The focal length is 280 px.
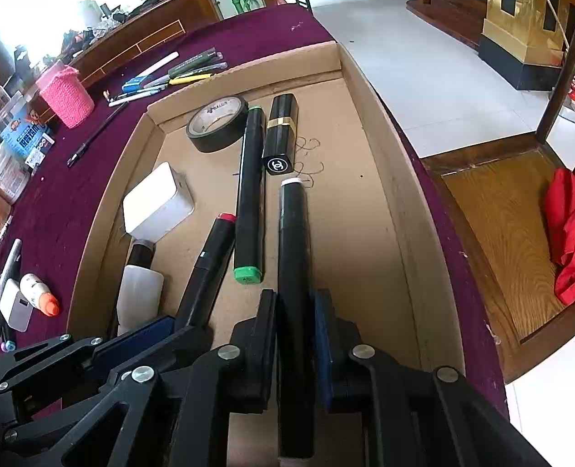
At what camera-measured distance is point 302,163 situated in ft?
0.609

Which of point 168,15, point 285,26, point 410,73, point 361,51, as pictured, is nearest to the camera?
point 285,26

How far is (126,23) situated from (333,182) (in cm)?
122.9

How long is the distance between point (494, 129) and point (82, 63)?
1990 millimetres

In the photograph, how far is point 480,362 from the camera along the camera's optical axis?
104 mm

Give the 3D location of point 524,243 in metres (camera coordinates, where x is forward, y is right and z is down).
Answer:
(0.355, 0.409, 0.020)

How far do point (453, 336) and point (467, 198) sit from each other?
449 millimetres

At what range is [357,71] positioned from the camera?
0.168 metres

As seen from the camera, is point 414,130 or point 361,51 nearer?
point 414,130

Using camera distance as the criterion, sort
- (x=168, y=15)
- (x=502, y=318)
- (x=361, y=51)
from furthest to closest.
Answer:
1. (x=361, y=51)
2. (x=168, y=15)
3. (x=502, y=318)

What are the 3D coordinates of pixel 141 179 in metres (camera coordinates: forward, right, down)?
(0.233, -0.136, -0.050)

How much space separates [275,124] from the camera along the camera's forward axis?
0.613 ft

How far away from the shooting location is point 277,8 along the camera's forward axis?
1.464 feet

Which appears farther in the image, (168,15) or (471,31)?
(471,31)

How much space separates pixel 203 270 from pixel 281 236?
4.9 cm

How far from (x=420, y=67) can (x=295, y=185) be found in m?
1.855

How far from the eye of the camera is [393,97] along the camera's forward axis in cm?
132.4

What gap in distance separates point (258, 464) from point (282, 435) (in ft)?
0.135

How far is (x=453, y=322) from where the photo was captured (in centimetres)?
8.0

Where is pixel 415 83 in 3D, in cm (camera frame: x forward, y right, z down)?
(135.4, 75.2, -88.3)

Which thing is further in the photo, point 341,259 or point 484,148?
point 484,148

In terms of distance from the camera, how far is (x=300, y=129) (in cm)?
20.4

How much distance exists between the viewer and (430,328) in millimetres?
99
